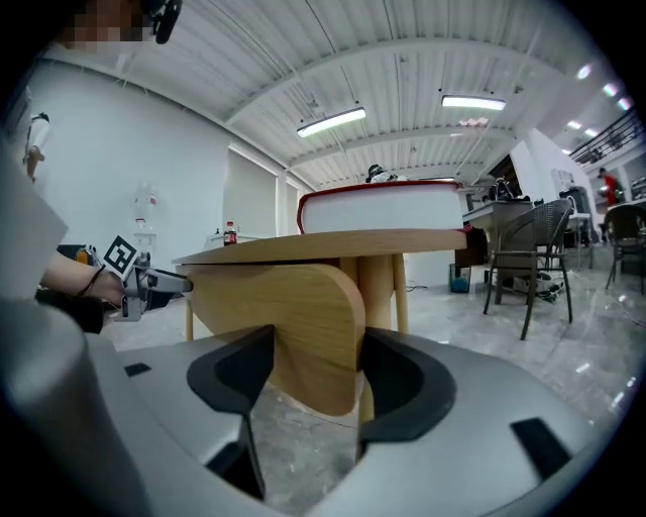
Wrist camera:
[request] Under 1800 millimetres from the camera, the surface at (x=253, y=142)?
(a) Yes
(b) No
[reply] (b) No
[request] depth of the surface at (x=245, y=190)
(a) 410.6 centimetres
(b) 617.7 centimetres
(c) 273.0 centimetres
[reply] (c) 273.0 centimetres
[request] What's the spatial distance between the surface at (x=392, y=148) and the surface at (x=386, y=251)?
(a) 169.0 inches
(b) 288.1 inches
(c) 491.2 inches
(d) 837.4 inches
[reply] (a) 169.0 inches
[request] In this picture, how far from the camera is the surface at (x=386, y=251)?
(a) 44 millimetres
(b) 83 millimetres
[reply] (b) 83 millimetres
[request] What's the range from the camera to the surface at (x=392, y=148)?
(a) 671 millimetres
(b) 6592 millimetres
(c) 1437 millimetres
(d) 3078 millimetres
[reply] (d) 3078 millimetres
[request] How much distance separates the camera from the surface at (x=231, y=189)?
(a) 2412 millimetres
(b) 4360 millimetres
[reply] (a) 2412 millimetres
